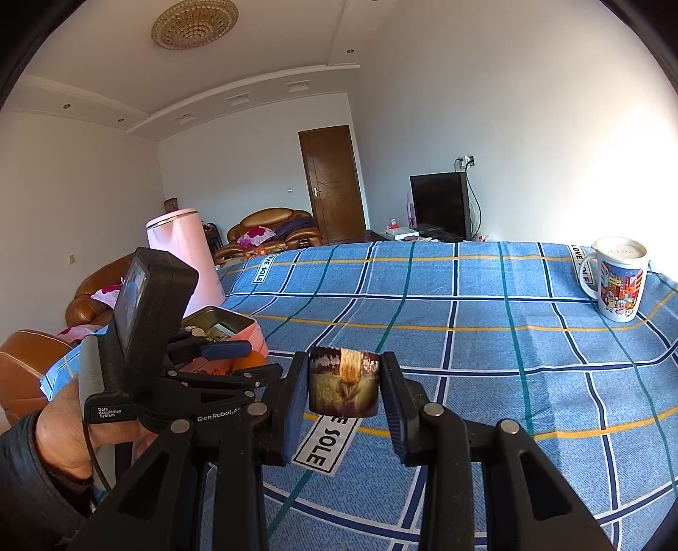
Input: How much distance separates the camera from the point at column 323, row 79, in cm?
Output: 300.4 cm
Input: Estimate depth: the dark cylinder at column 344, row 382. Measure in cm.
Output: 10.2 cm
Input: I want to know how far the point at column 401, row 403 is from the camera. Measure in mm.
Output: 82 mm
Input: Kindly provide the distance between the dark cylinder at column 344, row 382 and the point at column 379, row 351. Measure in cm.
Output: 18.9 cm
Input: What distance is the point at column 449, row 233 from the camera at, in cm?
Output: 167.6 cm
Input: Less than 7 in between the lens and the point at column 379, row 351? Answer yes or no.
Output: no
